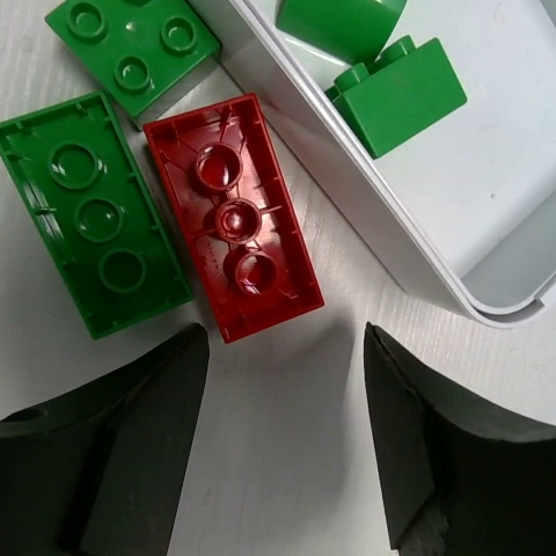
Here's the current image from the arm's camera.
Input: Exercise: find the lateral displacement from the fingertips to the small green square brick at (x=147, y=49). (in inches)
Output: Roughly 1.4 in left for the small green square brick at (x=147, y=49).
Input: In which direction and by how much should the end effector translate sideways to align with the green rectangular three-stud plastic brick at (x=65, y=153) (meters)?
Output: 0.058 m left or so.
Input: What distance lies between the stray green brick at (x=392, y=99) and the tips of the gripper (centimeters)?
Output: About 7.8 cm.
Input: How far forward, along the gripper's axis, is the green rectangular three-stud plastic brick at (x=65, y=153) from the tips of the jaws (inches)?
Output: Estimated 0.9 in.
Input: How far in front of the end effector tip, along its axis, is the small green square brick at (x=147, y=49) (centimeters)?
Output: Approx. 4.2 cm.
